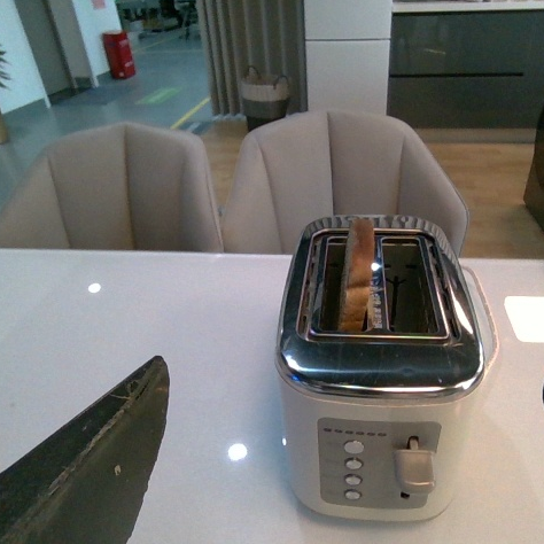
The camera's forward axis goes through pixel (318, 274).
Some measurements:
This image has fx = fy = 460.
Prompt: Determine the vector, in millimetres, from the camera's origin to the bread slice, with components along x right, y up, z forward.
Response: (34, 23, 380)

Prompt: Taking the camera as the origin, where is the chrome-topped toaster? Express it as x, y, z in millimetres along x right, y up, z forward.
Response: (40, -81, 297)

